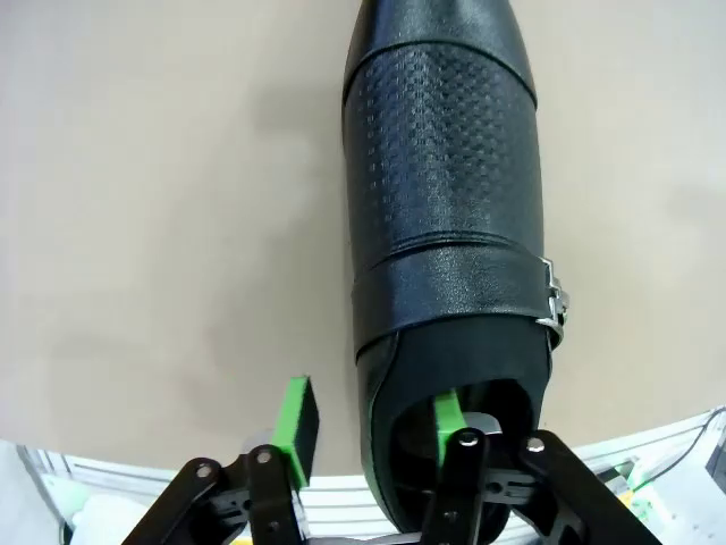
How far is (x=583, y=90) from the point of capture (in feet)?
0.588

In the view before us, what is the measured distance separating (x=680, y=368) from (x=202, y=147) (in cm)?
36.1

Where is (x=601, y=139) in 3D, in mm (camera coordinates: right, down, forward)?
(130, -76, 189)

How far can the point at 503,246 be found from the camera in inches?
5.00

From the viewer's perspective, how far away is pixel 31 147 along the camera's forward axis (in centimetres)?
15.8

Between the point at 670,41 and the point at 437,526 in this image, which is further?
the point at 670,41

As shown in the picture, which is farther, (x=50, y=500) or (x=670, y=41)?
(x=50, y=500)

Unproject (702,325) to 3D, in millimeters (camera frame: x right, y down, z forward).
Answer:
(267, 36, 244)

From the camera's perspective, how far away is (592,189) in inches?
7.80

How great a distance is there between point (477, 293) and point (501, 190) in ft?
0.120

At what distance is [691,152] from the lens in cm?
19.6

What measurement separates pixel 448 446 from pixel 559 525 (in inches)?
1.46

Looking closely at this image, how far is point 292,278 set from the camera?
197mm

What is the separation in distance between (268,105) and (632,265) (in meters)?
0.224

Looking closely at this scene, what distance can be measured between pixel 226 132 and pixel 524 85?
0.128 m

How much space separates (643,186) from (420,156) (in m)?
0.164

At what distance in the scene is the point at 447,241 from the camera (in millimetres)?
126

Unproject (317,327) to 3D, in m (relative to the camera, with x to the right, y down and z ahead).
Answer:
(-0.023, 0.024, 0.207)

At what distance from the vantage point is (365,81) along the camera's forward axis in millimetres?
136

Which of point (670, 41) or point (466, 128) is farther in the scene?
point (670, 41)

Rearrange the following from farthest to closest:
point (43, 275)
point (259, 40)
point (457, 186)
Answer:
point (43, 275) > point (259, 40) > point (457, 186)

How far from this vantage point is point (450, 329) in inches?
4.74

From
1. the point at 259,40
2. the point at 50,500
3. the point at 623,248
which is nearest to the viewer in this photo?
the point at 259,40
